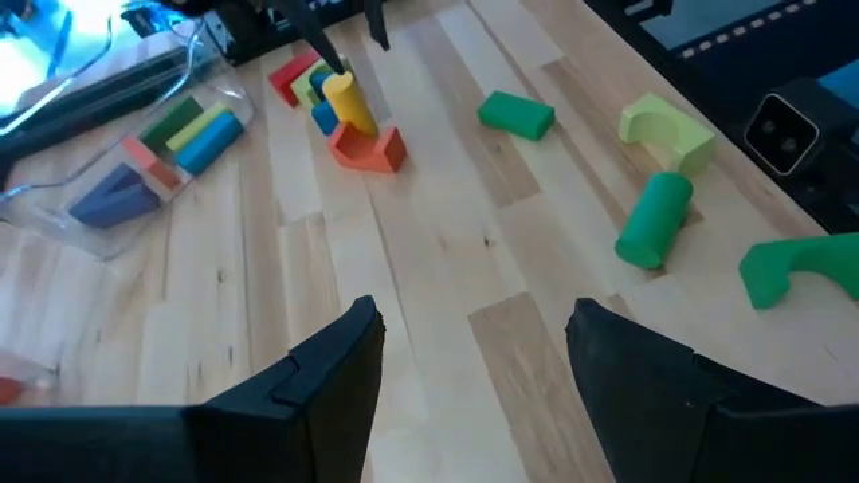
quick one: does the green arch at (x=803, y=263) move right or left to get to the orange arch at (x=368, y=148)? Left.
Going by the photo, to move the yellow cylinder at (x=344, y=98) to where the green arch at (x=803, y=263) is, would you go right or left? Right.
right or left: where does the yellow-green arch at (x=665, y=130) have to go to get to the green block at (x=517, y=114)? Left.
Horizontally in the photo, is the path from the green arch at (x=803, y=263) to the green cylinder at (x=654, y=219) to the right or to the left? Left.
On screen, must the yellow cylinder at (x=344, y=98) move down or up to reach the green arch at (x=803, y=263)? Down.
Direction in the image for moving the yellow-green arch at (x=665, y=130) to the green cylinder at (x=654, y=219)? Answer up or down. Down.
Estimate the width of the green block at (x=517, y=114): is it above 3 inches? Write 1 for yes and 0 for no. 0
